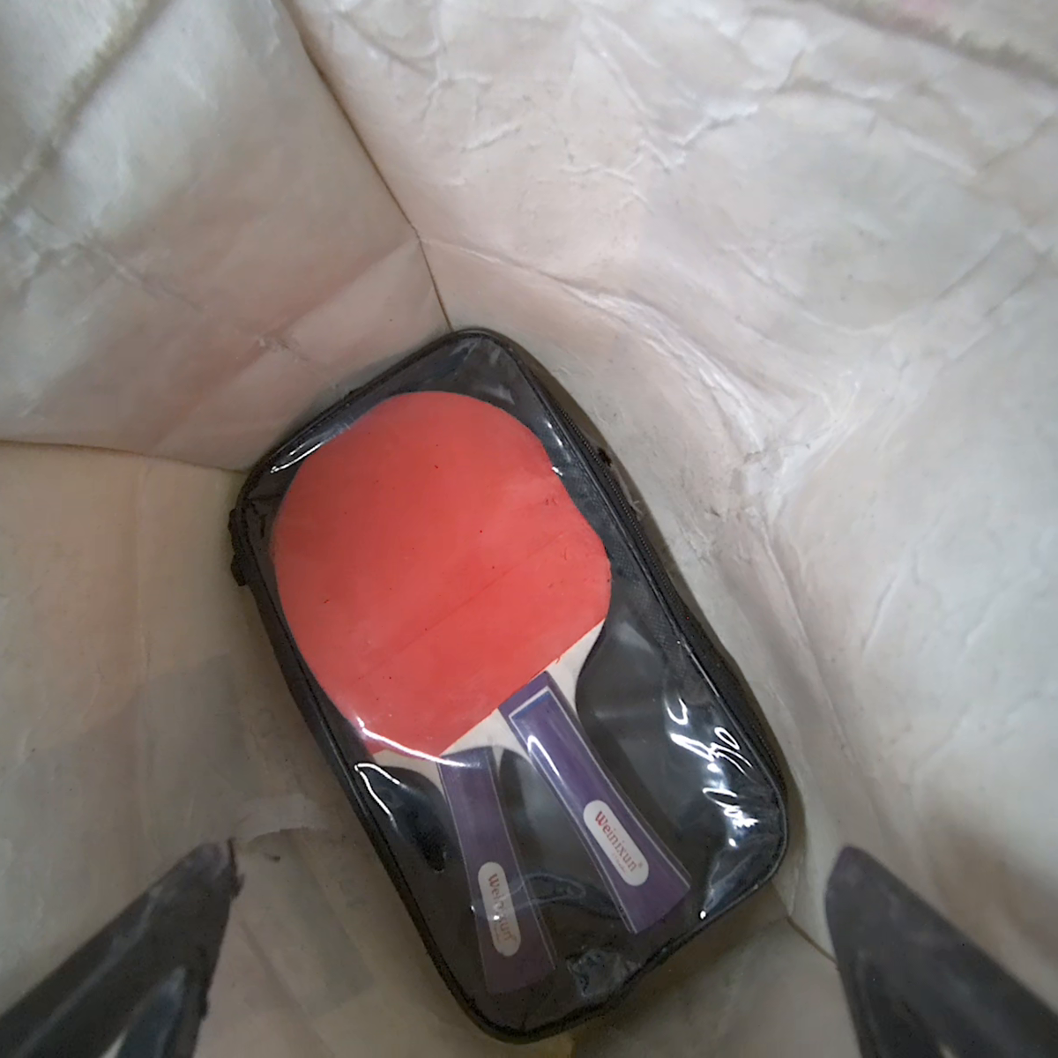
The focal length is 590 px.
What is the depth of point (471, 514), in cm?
28.9
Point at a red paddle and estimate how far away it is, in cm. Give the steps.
Position in the image: (438, 553)
Edge pixels: (373, 747), (607, 611)
Apparent size = √((607 − 373)² + (747 − 611)²) = 271 px
Physical size ≈ 12.4 cm
Distance = focal length × physical size ÷ apparent size = 590 × 12.4 ÷ 271 = 27.0 cm
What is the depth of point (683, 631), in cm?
26.5
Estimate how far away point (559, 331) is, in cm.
25.5
